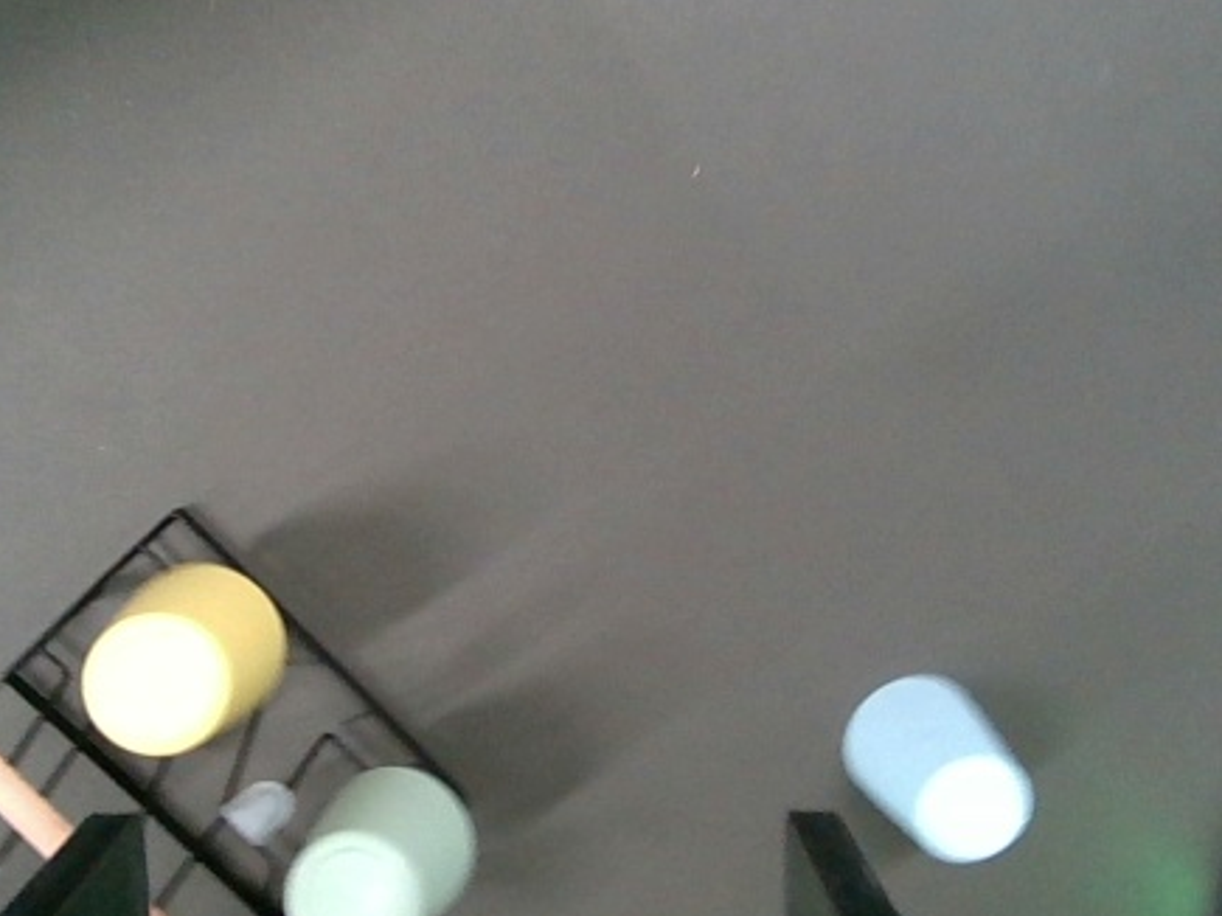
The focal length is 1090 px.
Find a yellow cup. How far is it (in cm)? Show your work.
Position in the image: (186, 658)
Opposite edges: (127, 606), (240, 720)
Size in the image = √((240 − 127)² + (720 − 606)²) = 161 px
Real size ≈ 6.5 cm
Distance = focal length × real size / size in the image = 1090 × 6.5 / 161 = 44.0 cm
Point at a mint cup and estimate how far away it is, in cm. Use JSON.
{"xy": [386, 858], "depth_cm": 44.2}
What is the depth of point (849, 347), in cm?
57.3
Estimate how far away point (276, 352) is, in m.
0.556
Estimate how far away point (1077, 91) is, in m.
0.554
